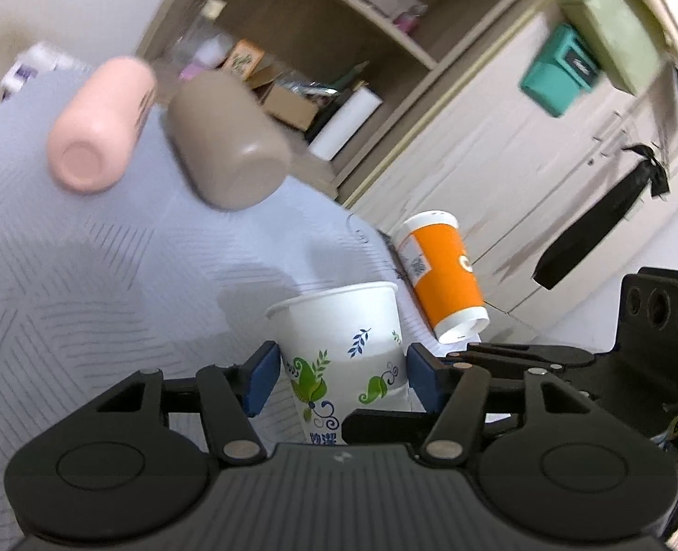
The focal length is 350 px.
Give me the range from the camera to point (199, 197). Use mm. 242 mm
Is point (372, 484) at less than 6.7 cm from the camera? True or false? True
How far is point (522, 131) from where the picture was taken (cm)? 58.4 cm
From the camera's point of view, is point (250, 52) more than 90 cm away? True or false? False
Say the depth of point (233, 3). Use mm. 588 mm
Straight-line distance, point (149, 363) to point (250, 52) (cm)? 72.6 cm
